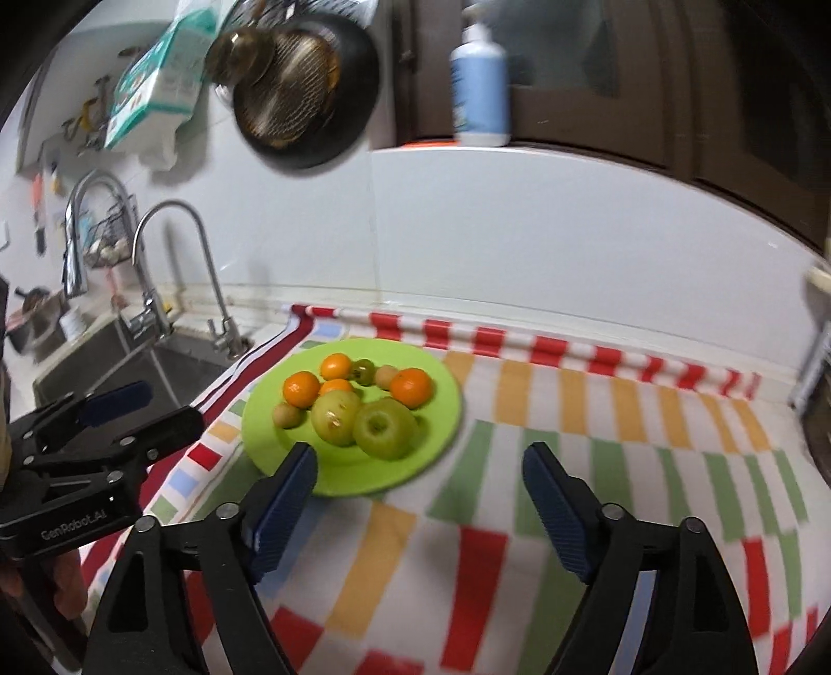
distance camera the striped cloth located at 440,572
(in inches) 7.2
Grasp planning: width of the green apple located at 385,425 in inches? 1.8
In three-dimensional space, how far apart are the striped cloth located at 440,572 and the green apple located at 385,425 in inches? 4.7
